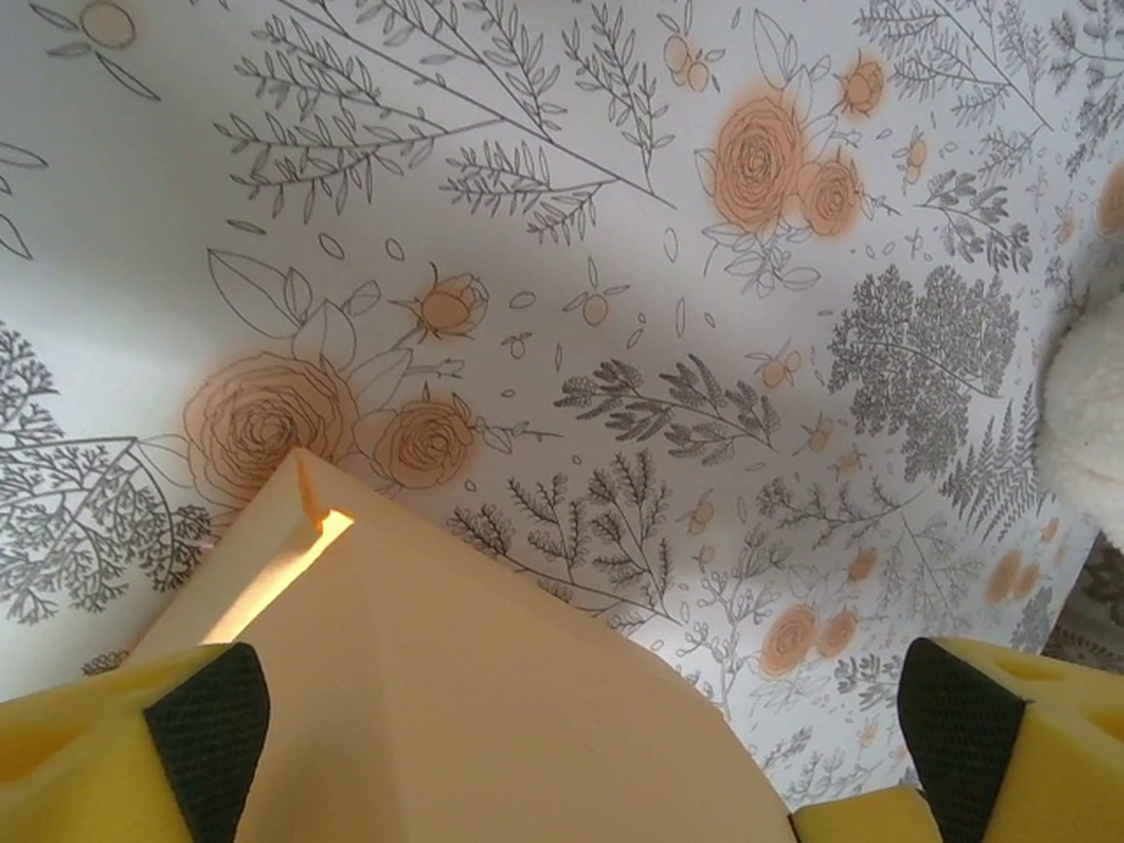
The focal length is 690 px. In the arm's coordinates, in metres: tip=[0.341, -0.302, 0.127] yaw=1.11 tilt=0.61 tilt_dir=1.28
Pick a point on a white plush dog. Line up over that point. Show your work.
White plush dog: at (1082, 417)
Spot straight below the gripper: (342, 438)
Gap right in the picture ≈ 0.378 m
Gap up in the picture ≈ -0.066 m, after correcting for the viewing angle (in raw pixels, the point is above the landing spot)
Picture right, in the arm's axes = (cos(yaw), sin(yaw)) = (cos(1.11), sin(1.11)) = (0.445, 0.896)
Picture up, in the arm's axes = (-sin(yaw), cos(yaw)) = (-0.896, 0.445)
Move = gap right × picture right + gap up × picture up = 0.378 × (0.445, 0.896) + (-0.066) × (-0.896, 0.445) = (0.227, 0.309) m
Target = tip + move = (0.341, -0.302) + (0.227, 0.309) = (0.568, 0.007) m
Length of the move = √(0.227² + 0.309²) = 0.383 m
Already lined up (within 0.02 m)? 0.383 ≥ 0.02, so no
